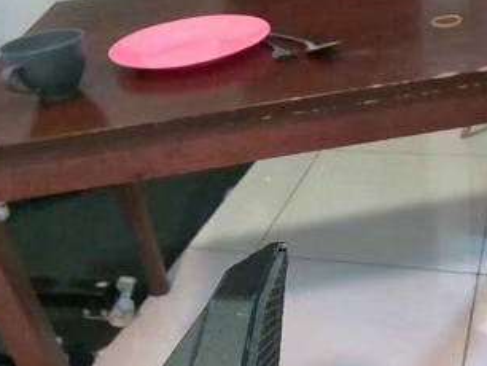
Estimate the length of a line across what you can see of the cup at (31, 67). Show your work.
Actual size ≈ 8.7 cm
Opposite edges: (2, 71), (85, 61)
Apparent size = √((85 − 2)² + (71 − 61)²) = 84 px
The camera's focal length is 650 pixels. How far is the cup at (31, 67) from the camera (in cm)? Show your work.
Depth = focal length × actual size ÷ apparent size = 650 × 8.7 ÷ 84 = 67.3 cm
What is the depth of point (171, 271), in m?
1.511
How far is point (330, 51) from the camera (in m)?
0.777
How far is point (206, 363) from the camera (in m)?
0.075
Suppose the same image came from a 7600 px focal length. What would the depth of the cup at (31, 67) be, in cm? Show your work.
Depth = focal length × actual size ÷ apparent size = 7600 × 8.7 ÷ 84 = 787.1 cm
